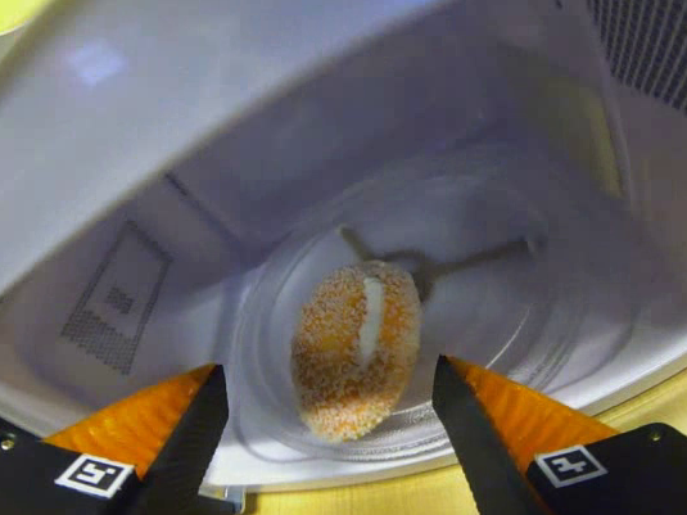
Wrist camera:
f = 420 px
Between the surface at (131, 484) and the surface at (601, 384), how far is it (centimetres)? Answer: 16.4 cm
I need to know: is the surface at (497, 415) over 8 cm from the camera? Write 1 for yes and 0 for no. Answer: 1
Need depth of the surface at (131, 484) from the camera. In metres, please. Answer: 0.071 m
